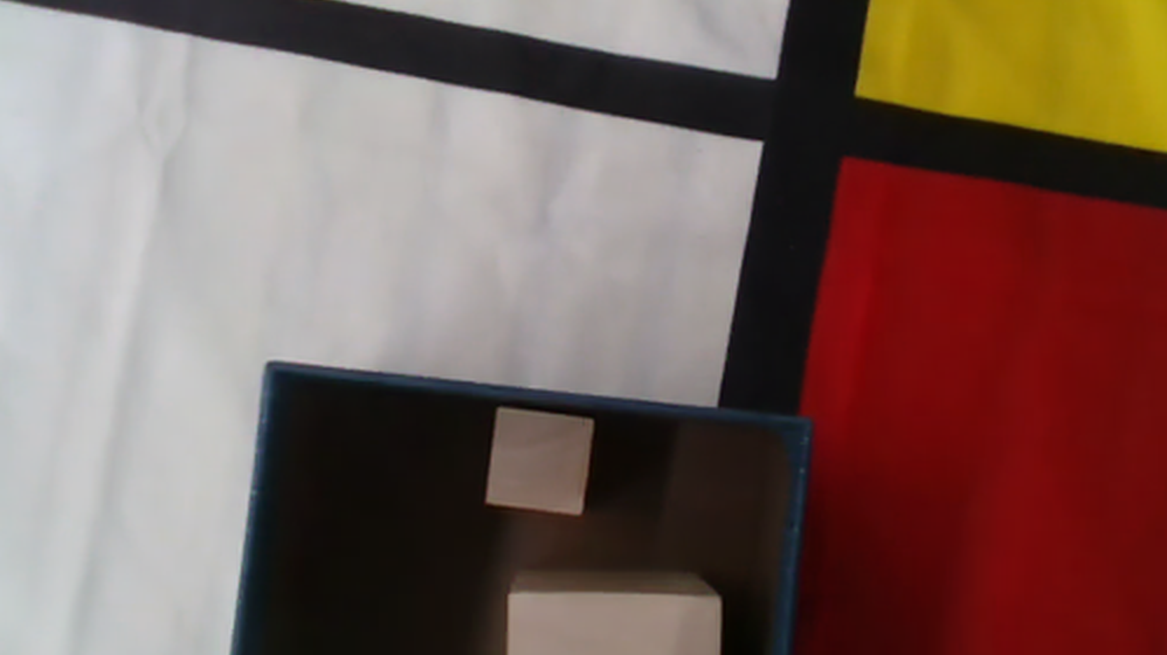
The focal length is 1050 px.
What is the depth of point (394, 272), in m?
0.351
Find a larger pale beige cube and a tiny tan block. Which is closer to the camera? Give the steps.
Larger pale beige cube: pixel (604, 625), depth ≈ 28.7 cm
Tiny tan block: pixel (541, 440), depth ≈ 31.9 cm
Depths: 28.7 < 31.9
Closer: larger pale beige cube
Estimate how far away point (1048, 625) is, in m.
0.356
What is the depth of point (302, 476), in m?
0.321
